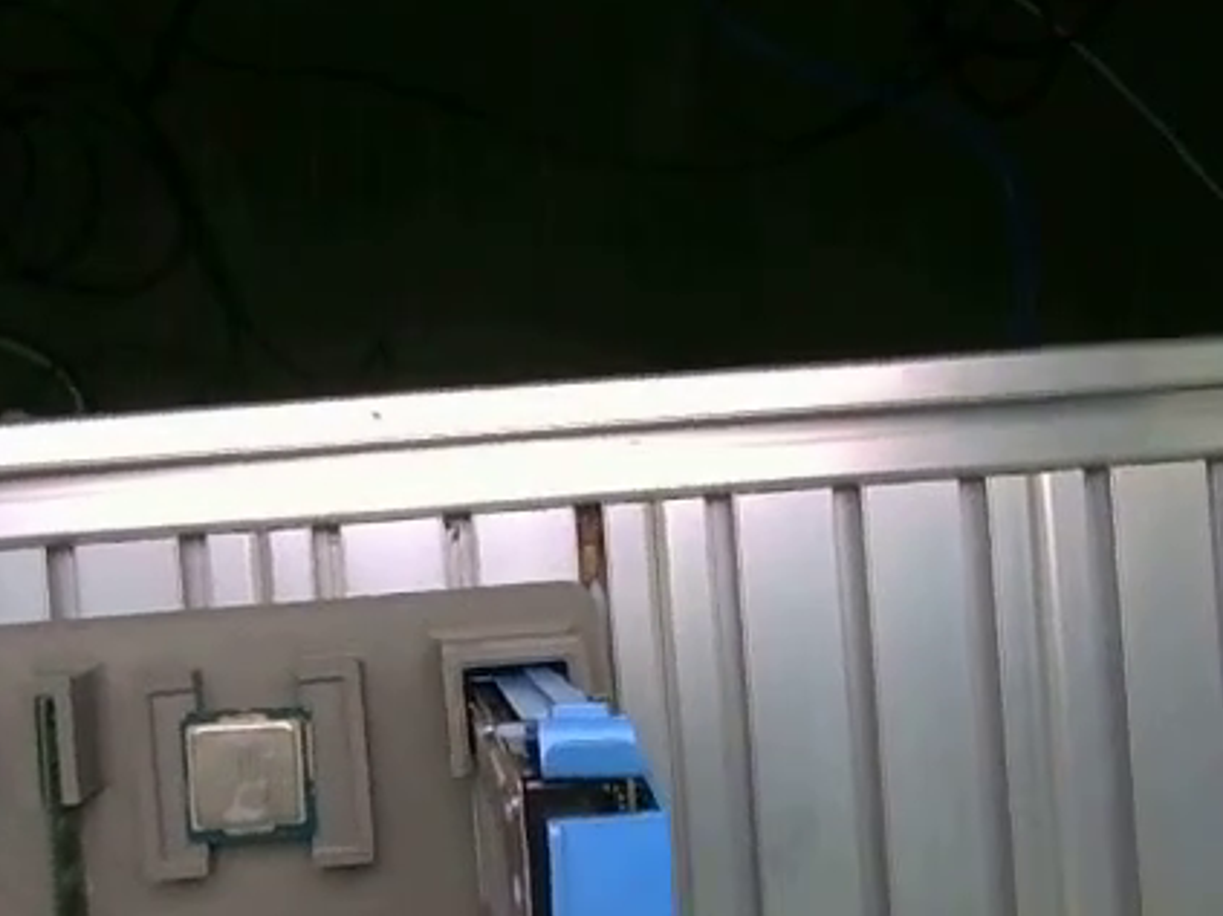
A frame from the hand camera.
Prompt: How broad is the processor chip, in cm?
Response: 3.6

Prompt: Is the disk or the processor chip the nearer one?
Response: disk

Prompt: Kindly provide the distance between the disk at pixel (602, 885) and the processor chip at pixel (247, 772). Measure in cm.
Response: 16.2

